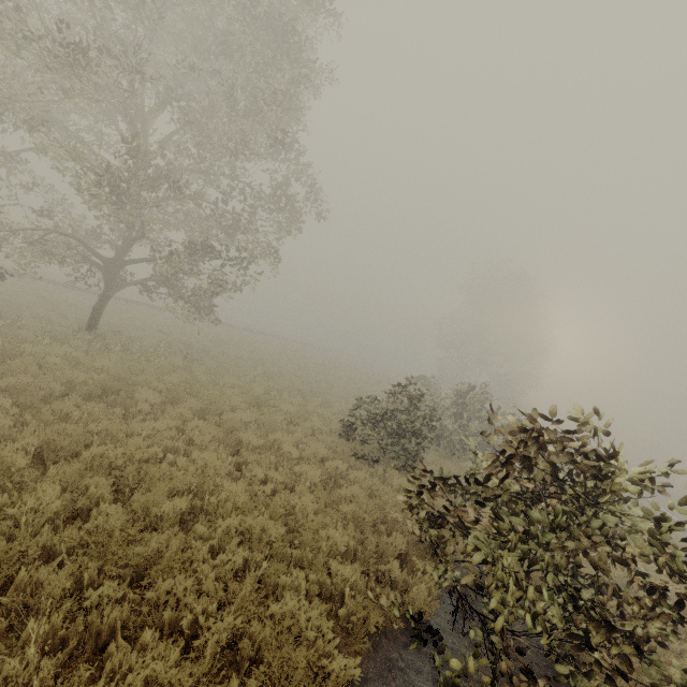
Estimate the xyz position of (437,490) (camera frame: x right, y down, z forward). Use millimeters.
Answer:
(1614, 2518, 5902)

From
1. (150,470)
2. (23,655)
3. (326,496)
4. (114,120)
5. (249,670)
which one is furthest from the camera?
(114,120)

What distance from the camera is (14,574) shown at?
142 inches

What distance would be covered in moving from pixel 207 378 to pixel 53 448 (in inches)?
323

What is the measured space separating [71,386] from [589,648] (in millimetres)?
11996

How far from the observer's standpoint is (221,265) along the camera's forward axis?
14516mm

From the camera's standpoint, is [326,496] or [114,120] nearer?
[326,496]

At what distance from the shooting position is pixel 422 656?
475cm

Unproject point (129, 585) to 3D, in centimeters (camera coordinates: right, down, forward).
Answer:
(-266, 301, 427)

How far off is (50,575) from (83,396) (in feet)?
20.8

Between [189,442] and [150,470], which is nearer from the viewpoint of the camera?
[150,470]

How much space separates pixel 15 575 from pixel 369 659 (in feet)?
13.7

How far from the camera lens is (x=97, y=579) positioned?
4.01 m

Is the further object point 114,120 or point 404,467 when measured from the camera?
point 114,120

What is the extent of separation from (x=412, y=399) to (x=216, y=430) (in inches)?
220

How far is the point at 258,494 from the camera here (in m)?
6.77

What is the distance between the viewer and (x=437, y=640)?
5.12 metres

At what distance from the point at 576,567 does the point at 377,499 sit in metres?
4.94

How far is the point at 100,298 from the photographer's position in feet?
49.0

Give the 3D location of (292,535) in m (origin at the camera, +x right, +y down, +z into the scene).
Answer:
(-0.93, 3.50, 6.28)

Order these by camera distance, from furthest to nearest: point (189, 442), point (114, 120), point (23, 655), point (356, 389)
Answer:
point (356, 389)
point (114, 120)
point (189, 442)
point (23, 655)

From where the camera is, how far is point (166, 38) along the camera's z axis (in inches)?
612
